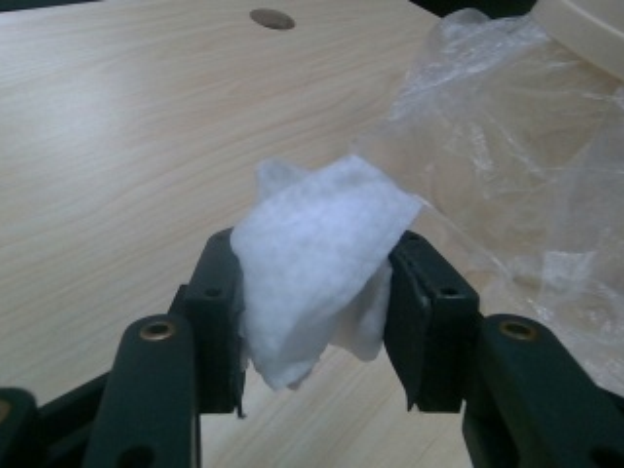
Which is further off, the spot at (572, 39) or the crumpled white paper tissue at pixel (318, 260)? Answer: The spot at (572, 39).
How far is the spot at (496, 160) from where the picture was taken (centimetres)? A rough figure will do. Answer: Approximately 24 centimetres.
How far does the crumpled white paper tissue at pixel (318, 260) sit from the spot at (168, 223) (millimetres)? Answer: Approximately 170 millimetres.
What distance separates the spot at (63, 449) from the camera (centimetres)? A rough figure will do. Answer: Approximately 6 centimetres.
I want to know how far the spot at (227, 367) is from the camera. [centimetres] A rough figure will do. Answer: Approximately 8 centimetres.
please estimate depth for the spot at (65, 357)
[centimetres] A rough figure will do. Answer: Approximately 17 centimetres.
